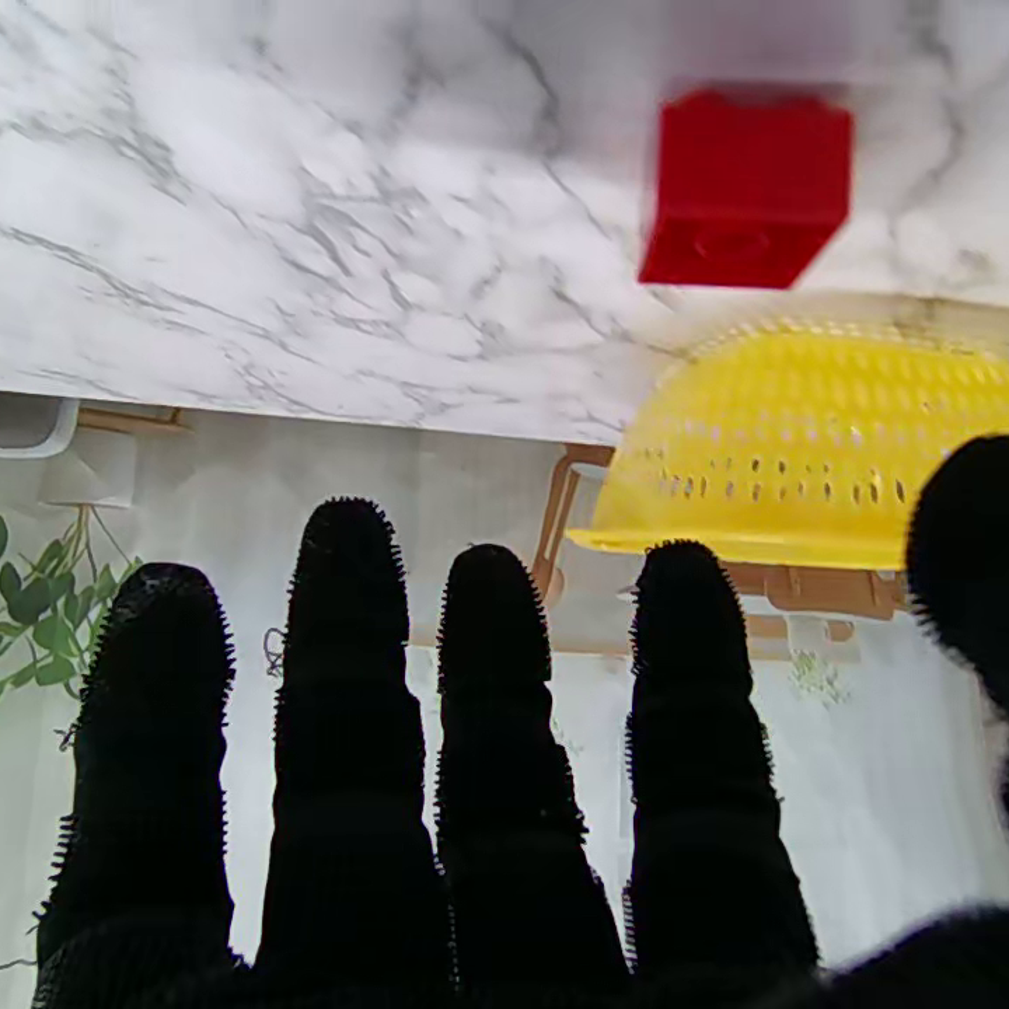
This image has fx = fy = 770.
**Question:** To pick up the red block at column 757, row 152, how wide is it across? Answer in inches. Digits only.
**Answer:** 1.3

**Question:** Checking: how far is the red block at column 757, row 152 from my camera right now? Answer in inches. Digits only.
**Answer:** 5.0

